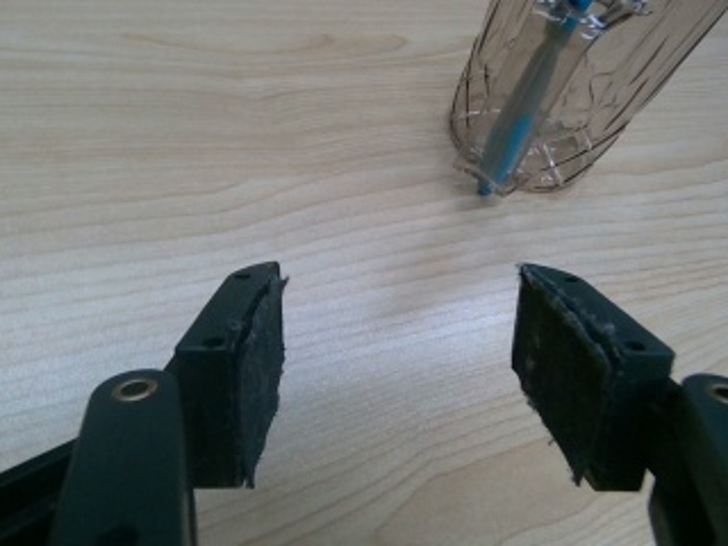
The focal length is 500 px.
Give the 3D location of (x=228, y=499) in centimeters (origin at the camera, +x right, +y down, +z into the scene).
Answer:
(-3.5, 5.9, 12.7)

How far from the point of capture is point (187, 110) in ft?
0.662

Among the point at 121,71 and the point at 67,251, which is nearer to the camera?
the point at 67,251

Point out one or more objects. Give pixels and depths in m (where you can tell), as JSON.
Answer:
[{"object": "toothbrush", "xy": [517, 117], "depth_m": 0.162}, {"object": "glass", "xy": [563, 103]}]

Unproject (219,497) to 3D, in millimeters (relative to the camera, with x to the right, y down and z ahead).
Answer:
(-38, 58, 127)

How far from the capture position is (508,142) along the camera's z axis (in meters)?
0.171

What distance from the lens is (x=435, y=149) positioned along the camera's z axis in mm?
225

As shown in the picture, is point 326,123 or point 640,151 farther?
point 640,151

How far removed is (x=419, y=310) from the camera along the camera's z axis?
17.4 centimetres

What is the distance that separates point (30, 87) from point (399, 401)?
0.184m

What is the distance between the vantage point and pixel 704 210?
0.804 feet

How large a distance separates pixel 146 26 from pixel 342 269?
15.5cm

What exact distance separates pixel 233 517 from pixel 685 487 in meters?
0.104

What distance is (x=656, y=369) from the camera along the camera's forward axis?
2.76 inches

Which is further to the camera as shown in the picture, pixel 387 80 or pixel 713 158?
pixel 713 158

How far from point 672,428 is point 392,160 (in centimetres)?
16.5

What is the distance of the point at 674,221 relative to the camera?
23.5 centimetres

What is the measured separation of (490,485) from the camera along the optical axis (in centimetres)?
14.6
